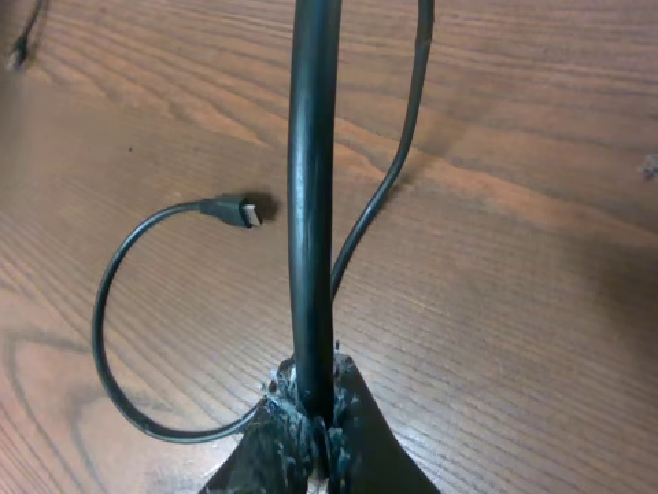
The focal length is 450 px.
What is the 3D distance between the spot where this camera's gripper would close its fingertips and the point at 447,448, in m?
0.152

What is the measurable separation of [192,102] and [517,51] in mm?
229

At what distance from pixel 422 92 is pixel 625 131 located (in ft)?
0.348

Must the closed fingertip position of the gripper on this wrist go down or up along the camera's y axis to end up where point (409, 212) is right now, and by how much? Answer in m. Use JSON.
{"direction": "up", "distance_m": 0.054}

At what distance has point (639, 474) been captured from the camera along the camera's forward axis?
191 mm

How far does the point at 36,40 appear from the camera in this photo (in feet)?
1.474

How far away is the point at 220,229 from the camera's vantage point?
30.0 centimetres

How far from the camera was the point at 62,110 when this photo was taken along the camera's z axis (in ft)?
1.317

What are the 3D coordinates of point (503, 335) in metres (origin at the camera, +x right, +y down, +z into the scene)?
(0.085, 0.043, 0.221)

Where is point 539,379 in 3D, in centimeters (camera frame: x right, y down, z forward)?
(9.8, 6.2, 21.2)

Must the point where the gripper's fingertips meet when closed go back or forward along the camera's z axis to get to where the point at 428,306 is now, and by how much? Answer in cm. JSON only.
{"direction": "forward", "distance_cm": 14.3}

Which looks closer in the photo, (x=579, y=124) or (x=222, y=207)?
(x=579, y=124)

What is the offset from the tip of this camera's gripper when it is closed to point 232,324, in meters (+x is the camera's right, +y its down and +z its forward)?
(-0.056, 0.015, 0.185)

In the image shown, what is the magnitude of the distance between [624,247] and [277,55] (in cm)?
24.6

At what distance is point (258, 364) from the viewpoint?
0.266 metres

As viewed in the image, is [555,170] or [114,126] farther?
[114,126]

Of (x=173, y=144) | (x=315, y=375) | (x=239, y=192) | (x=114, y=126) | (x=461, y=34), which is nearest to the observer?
(x=315, y=375)

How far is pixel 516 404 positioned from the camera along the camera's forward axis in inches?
8.36

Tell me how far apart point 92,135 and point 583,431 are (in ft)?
1.330

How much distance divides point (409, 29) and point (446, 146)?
8.6 cm

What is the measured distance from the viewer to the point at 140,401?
0.958ft

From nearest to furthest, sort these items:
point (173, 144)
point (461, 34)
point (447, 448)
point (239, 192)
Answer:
point (447, 448) → point (461, 34) → point (239, 192) → point (173, 144)

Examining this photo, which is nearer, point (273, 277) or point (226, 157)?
point (273, 277)

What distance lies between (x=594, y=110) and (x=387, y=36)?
0.428 feet

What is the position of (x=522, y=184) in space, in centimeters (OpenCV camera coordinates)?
(10.0, -3.2, 23.5)

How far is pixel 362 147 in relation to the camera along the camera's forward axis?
0.275 meters

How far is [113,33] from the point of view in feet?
1.312
